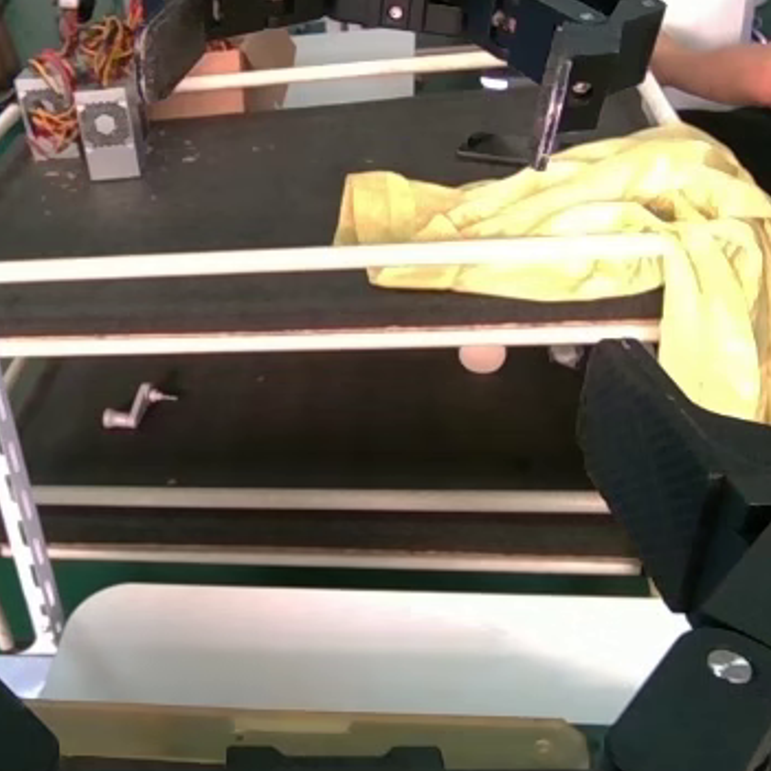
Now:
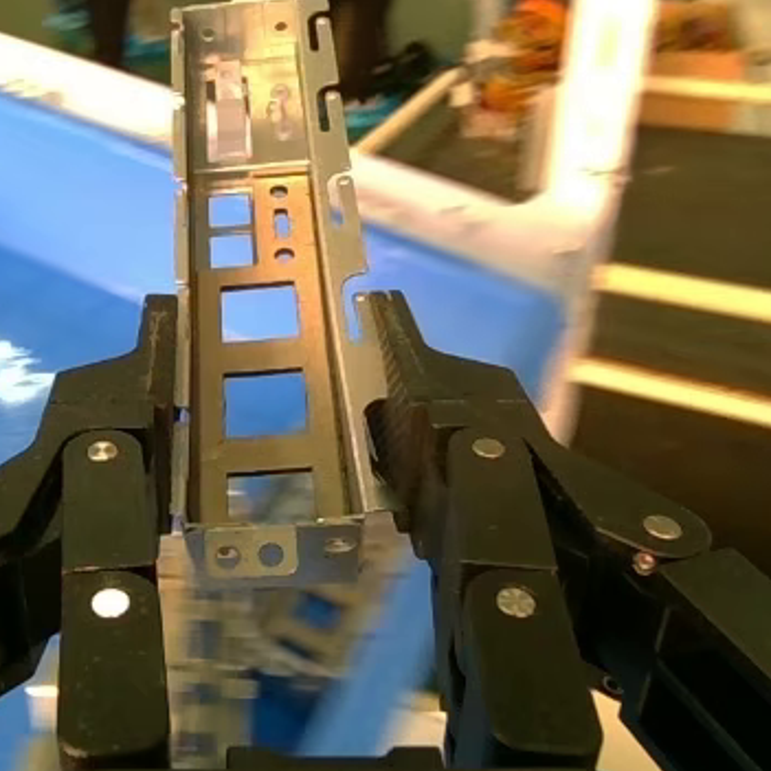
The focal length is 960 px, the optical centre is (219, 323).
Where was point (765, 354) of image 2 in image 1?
[256, 297]
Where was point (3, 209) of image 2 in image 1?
out of view
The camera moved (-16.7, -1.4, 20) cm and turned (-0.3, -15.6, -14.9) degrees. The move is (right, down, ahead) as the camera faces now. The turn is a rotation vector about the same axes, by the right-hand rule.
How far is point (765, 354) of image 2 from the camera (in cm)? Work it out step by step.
In image 1: (256, 297)
Lens distortion: small
With the camera's turn undone = (256, 297) rotated by (0.3, 15.6, 14.9) degrees = (531, 337)
Disparity in x = 531 - 765 = -234 px
Pixels from centre = 531 - 219 = 312 px
Depth = (focal length · move right - pixels from centre · move ahead) / disparity = (960 · (-16.7) - 312 · 20) / (-234) = (-16032 - 6240) / (-234) = -22272 / (-234) = 95.2 cm
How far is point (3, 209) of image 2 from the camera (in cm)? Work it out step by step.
In image 1: out of view, so can't triangulate
Estimated depth ≈ 45.4 cm
